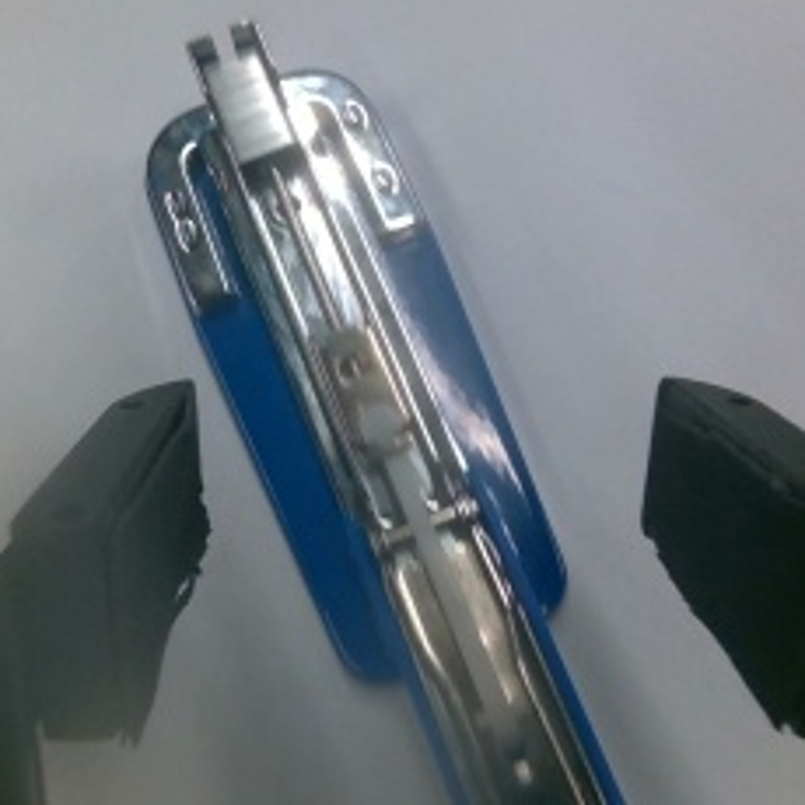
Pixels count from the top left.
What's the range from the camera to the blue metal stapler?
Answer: 5.7 inches
